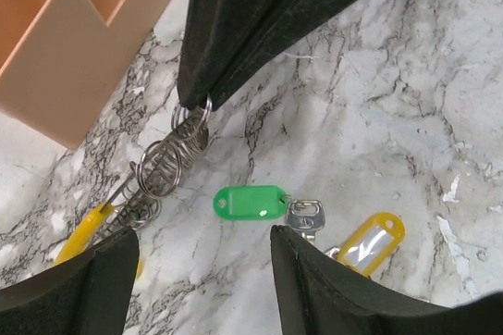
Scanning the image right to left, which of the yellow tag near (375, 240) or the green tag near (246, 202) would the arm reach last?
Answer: the green tag
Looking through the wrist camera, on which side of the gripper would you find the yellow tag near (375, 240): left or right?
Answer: right
